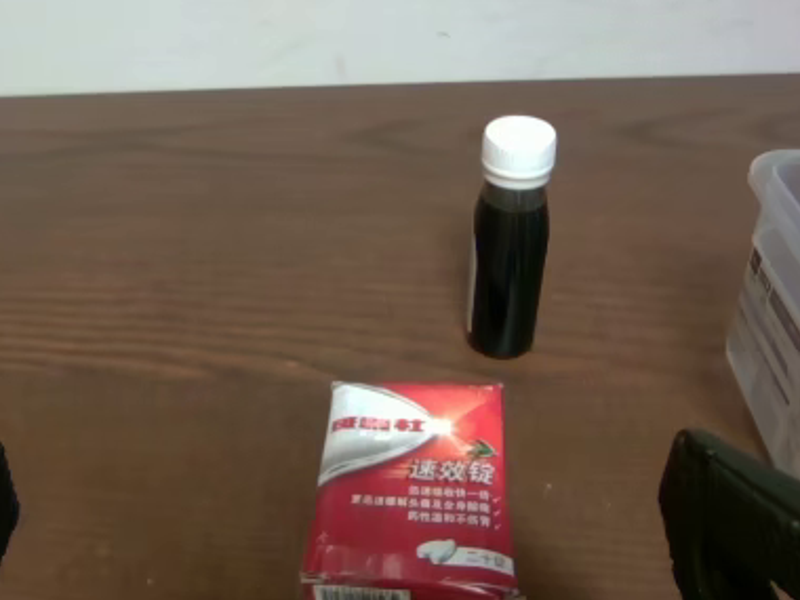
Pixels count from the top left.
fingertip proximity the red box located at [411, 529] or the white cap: The red box.
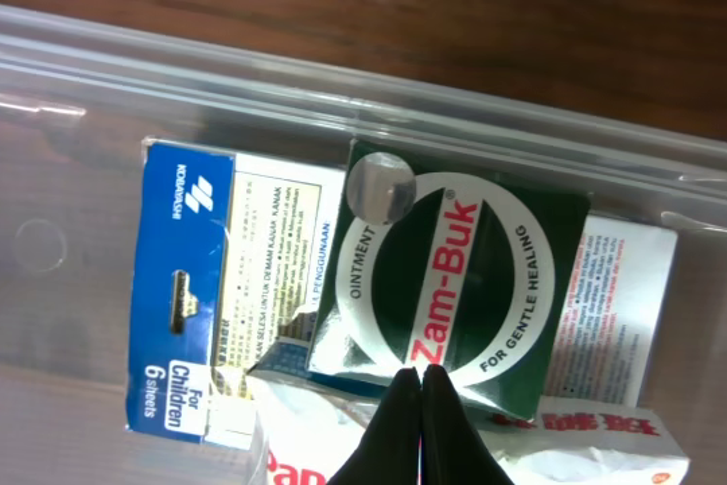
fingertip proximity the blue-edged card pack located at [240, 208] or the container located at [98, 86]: The blue-edged card pack.
